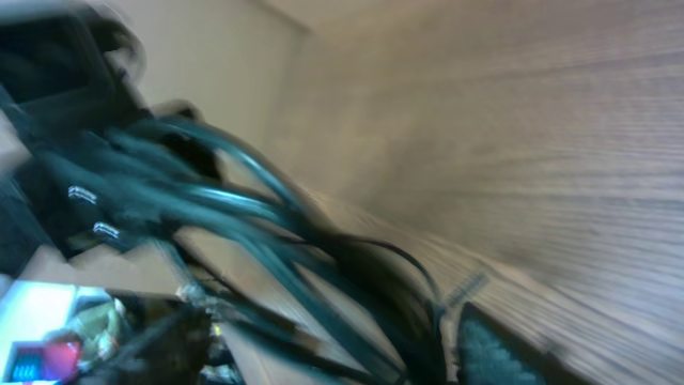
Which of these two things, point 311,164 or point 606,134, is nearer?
point 606,134

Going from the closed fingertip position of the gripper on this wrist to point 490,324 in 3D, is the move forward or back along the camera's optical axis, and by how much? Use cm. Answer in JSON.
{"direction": "back", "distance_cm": 1.8}

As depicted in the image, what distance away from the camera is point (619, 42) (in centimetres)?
30.7

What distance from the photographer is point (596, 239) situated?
0.29 meters

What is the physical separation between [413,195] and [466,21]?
9.51 inches

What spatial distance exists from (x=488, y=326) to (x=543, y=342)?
285mm

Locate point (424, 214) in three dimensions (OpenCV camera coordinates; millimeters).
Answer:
(108, 30, 438)

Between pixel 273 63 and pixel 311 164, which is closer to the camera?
pixel 311 164

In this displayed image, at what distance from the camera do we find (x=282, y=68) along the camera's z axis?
935 millimetres

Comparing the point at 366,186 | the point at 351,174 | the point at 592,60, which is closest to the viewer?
the point at 592,60

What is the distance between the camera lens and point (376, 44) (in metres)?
0.62

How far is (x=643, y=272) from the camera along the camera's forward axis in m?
0.26

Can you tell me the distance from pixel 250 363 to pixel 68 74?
2.198ft

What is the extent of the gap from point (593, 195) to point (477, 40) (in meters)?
0.24

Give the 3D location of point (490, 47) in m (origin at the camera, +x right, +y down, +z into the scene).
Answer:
(0.183, -0.174, 0.419)

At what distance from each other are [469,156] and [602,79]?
0.463ft

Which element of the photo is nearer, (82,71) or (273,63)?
(82,71)

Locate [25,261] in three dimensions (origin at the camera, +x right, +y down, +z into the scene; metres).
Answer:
(-0.212, 0.048, 0.232)

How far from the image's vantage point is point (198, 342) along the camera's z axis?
79 millimetres

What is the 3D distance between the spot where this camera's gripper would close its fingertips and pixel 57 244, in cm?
18.0

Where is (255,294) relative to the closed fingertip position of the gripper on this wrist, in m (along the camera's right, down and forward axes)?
(-0.181, 0.191, 0.661)

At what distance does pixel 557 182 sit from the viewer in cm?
32.1

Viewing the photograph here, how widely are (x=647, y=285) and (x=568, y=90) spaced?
0.18 metres

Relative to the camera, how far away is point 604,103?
305mm

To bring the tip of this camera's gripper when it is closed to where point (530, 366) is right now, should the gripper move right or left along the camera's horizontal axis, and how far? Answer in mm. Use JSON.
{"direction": "right", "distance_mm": 34}

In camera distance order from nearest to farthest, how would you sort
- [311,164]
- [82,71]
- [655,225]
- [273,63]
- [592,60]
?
[82,71] < [655,225] < [592,60] < [311,164] < [273,63]

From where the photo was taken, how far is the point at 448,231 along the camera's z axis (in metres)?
0.40
